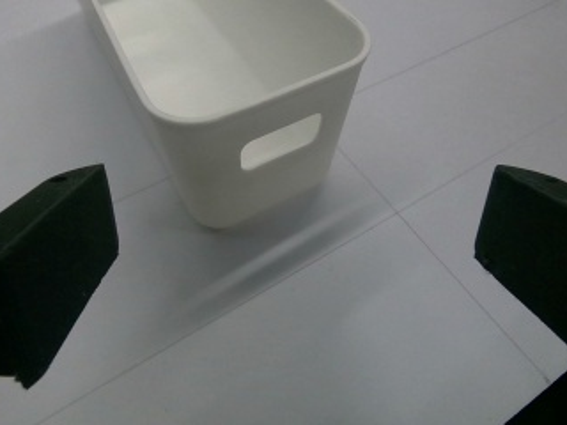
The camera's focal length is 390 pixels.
**distance the point at 305,202 and the point at 201,108
[cm]**
Approximately 10.3 cm.

**farther from camera: the point at 268,346 or the point at 206,78?**
The point at 206,78.

**Compute the depth of the point at 245,75 in camera coordinates. [cm]**
Approximately 28.2 cm.

**Tell which is farther away: the point at 305,202 or the point at 372,323.**
The point at 305,202.

